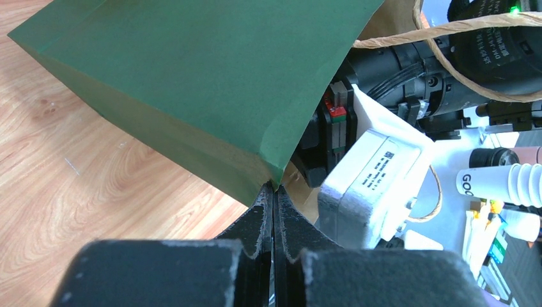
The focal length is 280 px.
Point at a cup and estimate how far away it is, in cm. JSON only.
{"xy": [482, 182], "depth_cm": 62.1}
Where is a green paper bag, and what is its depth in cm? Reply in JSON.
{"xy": [204, 73], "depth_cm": 14.5}
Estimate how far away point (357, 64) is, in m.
0.164
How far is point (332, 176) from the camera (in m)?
0.107
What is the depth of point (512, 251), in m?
0.761
